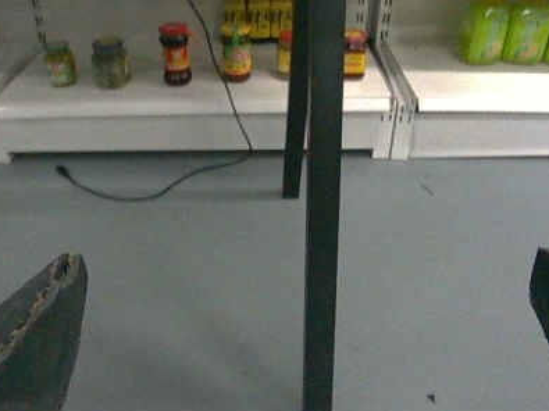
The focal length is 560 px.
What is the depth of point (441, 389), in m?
0.81
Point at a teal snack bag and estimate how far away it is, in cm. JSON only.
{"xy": [484, 28], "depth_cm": 135.8}
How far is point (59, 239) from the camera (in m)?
1.11
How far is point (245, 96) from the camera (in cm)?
126.5
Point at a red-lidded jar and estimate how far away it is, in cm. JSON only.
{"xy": [171, 34], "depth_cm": 124.2}
